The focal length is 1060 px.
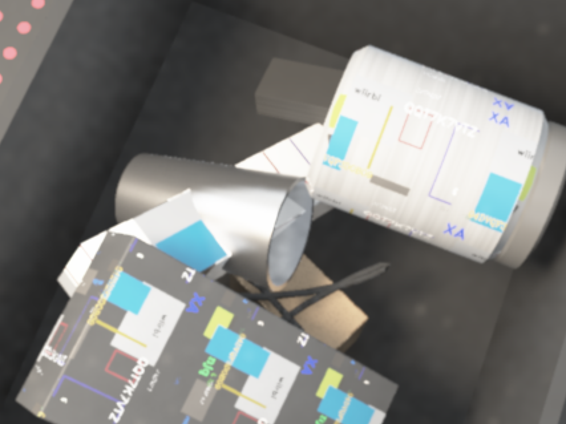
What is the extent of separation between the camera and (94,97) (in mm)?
634

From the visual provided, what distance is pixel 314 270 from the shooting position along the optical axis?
0.649 meters

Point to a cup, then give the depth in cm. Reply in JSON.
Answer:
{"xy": [227, 210], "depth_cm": 57.4}

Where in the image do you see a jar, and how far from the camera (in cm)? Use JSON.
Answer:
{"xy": [440, 160], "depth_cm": 53.5}

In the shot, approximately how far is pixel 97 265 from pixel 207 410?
0.087 meters

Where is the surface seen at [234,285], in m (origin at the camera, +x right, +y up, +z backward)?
(-0.030, -0.046, -0.667)

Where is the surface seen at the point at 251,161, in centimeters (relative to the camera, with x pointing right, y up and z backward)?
(-1.8, 2.9, -61.8)

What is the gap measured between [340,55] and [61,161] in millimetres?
244

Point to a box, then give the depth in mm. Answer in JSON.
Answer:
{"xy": [207, 387], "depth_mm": 510}

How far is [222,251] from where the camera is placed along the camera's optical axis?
0.574 metres

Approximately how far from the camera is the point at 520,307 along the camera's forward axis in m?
0.643

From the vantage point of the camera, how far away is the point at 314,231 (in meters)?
0.731

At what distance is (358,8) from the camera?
700 mm

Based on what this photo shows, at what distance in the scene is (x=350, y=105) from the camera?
538 mm

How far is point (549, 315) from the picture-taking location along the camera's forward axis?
54.7 centimetres

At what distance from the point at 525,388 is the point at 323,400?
0.340 ft

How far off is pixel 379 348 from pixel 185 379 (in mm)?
232
